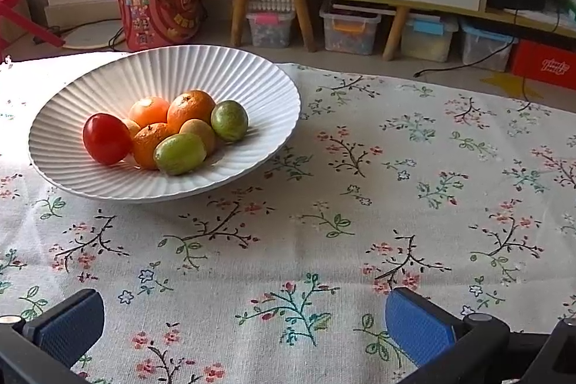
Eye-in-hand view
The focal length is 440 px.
**If a laser dot intended for the green fruit @ (x=229, y=118) fell on the shiny red tomato @ (x=105, y=137), would the dot be off to the right or left of where it should be?**
left

**Sliding the green fruit @ (x=229, y=118) straight sideways in the image until it meets the shiny red tomato @ (x=105, y=137), which direction would it travel: left or right?**
left

